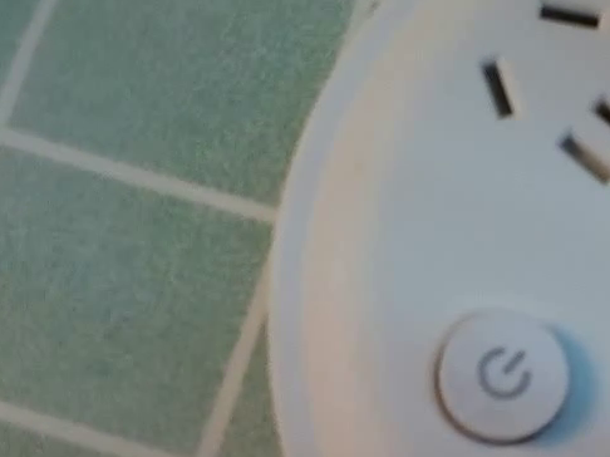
(1) Guess how far the round power button is from the lens. A rough figure will do.
Solution: 0.13 m
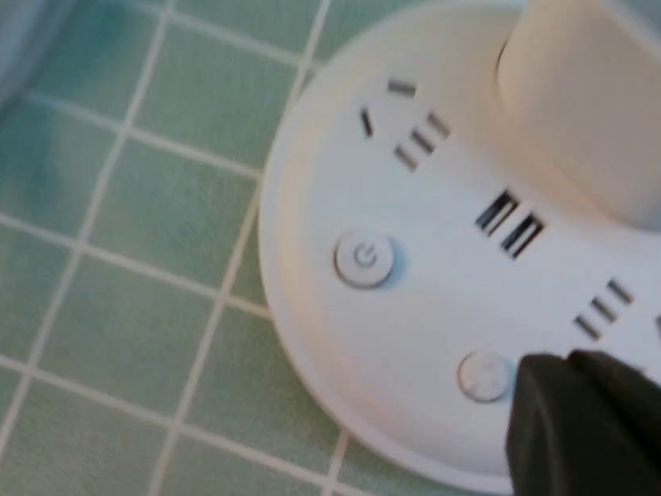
(2) Guess how far the round power button located at <365, 254> is from the lens. A rough figure will do.
Solution: 0.19 m
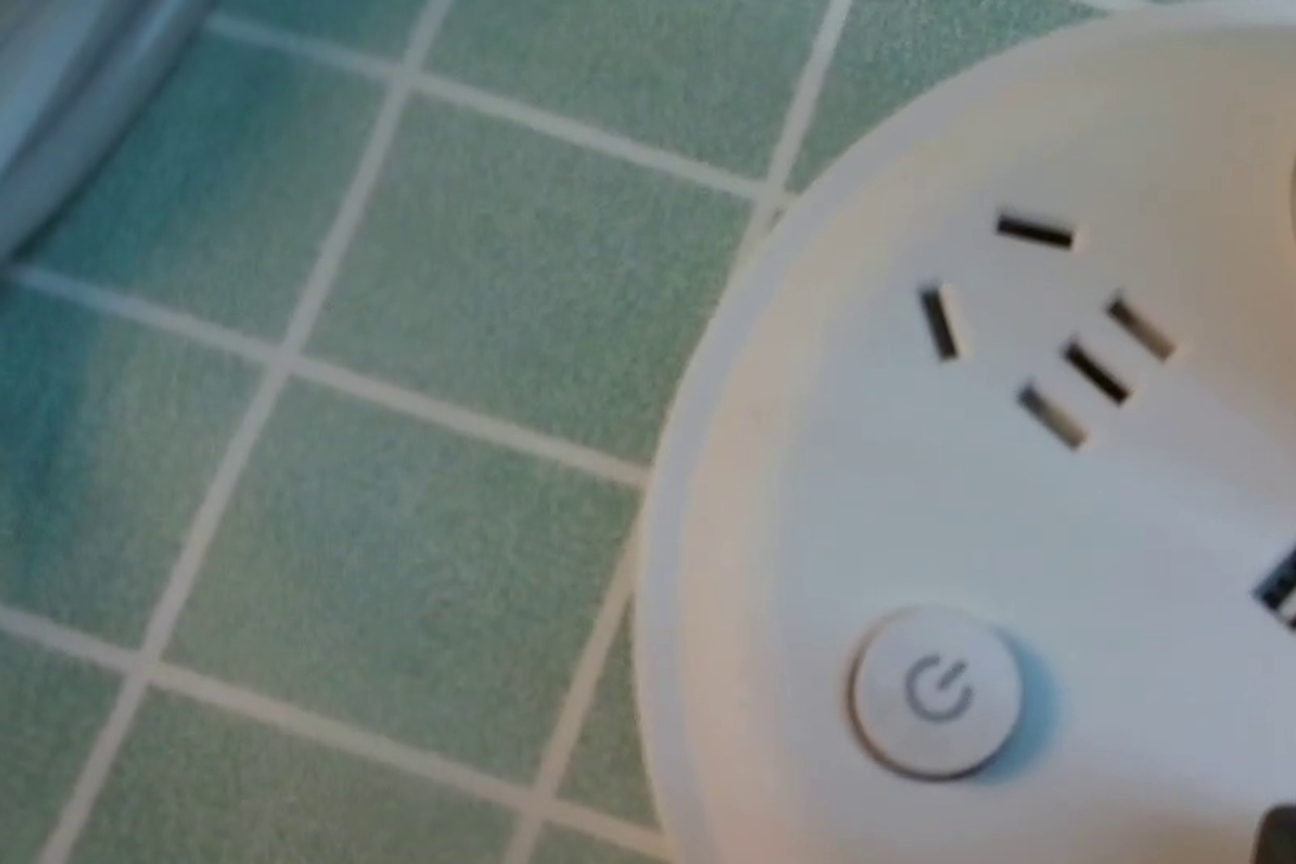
(3) Guess how far the round power button is from the lens. A rough figure will do.
Solution: 0.13 m
